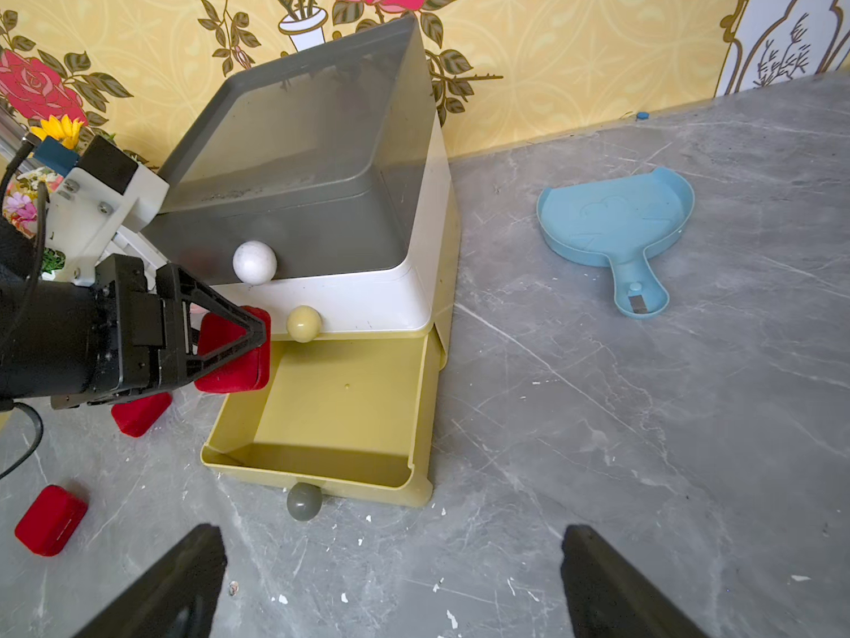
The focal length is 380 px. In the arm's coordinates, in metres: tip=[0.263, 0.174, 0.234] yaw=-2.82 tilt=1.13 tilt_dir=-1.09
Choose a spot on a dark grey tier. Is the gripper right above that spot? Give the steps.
Dark grey tier: at (319, 162)
Where the gripper would land: (486, 604)
Error right in the picture ≈ -0.053 m
Error up in the picture ≈ 0.212 m
Picture right, in the arm's axes = (cos(yaw), sin(yaw)) = (cos(-2.82), sin(-2.82)) = (-0.949, -0.316)
Picture up, in the arm's axes = (-sin(yaw), cos(yaw)) = (0.316, -0.949)
Move = error right × picture right + error up × picture up = -0.053 × (-0.949, -0.316) + 0.212 × (0.316, -0.949) = (0.117, -0.184) m
Target = tip + move = (0.263, 0.174) + (0.117, -0.184) = (0.380, -0.010) m
Distance to move = √(0.117² + (-0.184)²) = 0.218 m
Lined up (within 0.02 m)? 0.218 ≥ 0.02, so no
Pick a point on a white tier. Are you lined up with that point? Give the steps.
White tier: at (360, 297)
Where the gripper would land: (486, 604)
Error right in the picture ≈ -0.057 m
Error up in the picture ≈ 0.178 m
Picture right, in the arm's axes = (cos(yaw), sin(yaw)) = (cos(-2.82), sin(-2.82)) = (-0.949, -0.316)
Picture up, in the arm's axes = (-sin(yaw), cos(yaw)) = (0.316, -0.949)
Move = error right × picture right + error up × picture up = -0.057 × (-0.949, -0.316) + 0.178 × (0.316, -0.949) = (0.110, -0.151) m
Target = tip + move = (0.263, 0.174) + (0.110, -0.151) = (0.373, 0.023) m
Distance to move = √(0.110² + (-0.151)²) = 0.187 m
Lined up (within 0.02 m)? 0.187 ≥ 0.02, so no
